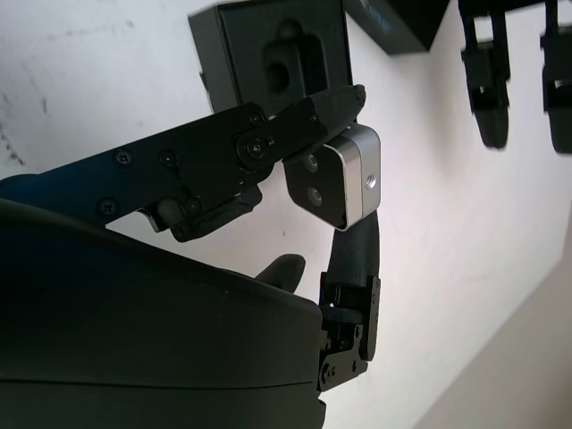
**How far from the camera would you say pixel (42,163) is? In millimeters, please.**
178 millimeters

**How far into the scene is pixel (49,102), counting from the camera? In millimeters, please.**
173 millimeters

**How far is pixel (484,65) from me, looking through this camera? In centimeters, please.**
26.8 centimeters

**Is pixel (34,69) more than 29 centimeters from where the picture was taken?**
no

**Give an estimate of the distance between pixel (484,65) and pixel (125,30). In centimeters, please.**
25.1 centimeters

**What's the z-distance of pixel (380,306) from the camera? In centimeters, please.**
41.5 centimeters

